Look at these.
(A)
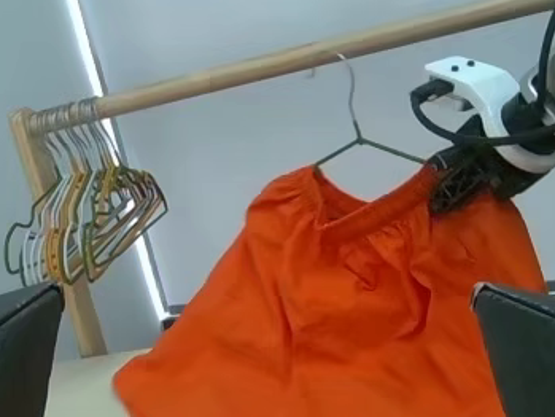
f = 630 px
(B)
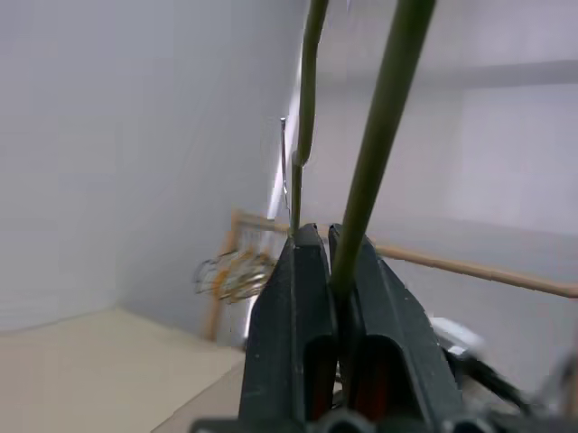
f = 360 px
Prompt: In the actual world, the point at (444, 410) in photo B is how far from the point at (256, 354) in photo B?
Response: 0.032 m

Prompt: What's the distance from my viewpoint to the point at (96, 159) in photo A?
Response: 0.811 m

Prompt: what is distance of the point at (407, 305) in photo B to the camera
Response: 0.065 m

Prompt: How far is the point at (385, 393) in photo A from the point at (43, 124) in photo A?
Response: 0.537 m

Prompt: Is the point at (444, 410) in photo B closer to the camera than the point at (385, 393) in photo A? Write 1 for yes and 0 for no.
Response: 1

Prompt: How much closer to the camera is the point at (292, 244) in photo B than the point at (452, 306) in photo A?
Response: 0.461 m

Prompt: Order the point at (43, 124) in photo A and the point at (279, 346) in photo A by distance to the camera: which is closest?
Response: The point at (279, 346) in photo A

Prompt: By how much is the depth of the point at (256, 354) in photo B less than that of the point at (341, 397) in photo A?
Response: 0.466 m

